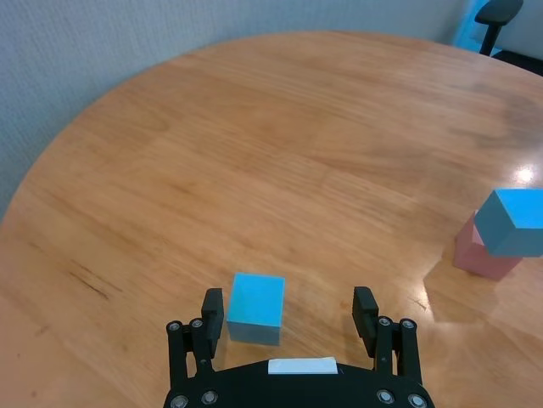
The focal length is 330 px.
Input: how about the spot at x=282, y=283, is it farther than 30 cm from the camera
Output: No
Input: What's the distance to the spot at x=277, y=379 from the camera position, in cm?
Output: 10.2 cm
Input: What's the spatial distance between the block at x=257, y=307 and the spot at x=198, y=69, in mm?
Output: 342 mm
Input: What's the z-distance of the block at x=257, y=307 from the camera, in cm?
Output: 18.3 cm
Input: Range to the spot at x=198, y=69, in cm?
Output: 42.2 cm
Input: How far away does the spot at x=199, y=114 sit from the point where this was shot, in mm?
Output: 357 mm
